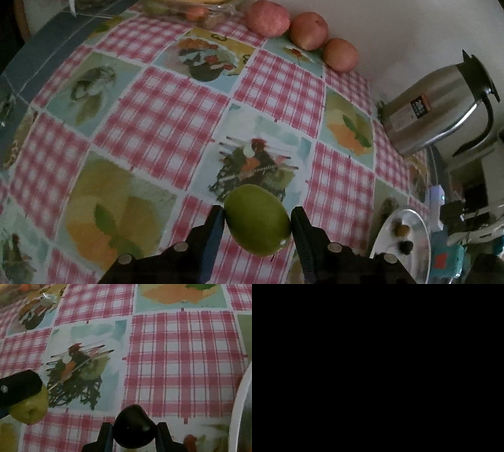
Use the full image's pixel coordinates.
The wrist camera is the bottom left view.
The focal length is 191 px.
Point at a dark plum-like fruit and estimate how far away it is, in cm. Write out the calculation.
Position in the image: (133, 426)
Edge pixels: (119, 413), (146, 445)
Apparent size = sqrt((146 - 119)^2 + (445 - 413)^2) = 42 px
Real size ≈ 2.6 cm
Distance = focal length * real size / apparent size = 191 * 2.6 / 42 = 11.8 cm
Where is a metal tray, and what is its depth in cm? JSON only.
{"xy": [251, 383], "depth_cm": 12.7}
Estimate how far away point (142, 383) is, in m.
0.18
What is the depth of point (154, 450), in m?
0.15
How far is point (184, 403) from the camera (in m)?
0.17
